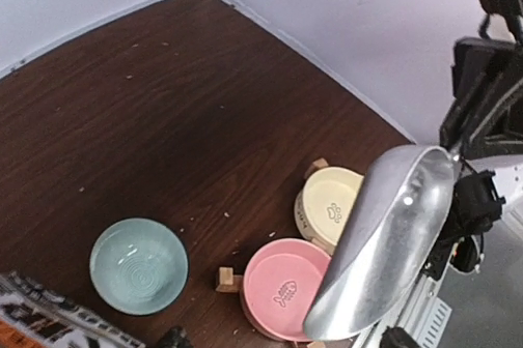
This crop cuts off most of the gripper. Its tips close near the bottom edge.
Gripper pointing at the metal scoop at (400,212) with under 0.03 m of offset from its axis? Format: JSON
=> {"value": false}
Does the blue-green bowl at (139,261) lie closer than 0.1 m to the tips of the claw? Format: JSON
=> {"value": false}
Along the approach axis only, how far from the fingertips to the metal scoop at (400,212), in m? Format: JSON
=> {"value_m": 0.065}
